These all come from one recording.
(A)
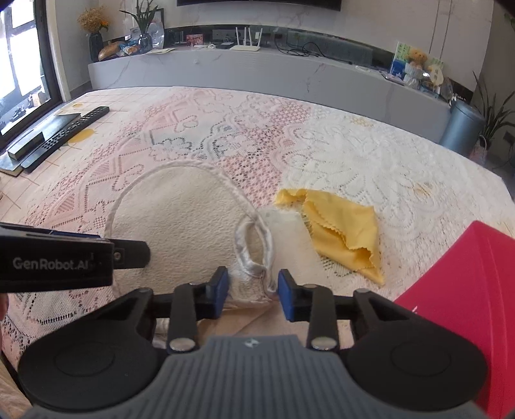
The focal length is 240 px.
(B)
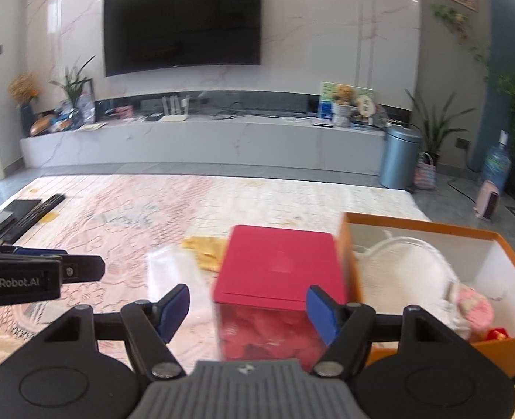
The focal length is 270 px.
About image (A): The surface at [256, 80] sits 144.6 cm from the camera.
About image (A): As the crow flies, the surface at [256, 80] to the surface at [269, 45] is 32.5 cm.
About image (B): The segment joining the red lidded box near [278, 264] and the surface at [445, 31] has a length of 236.1 cm.
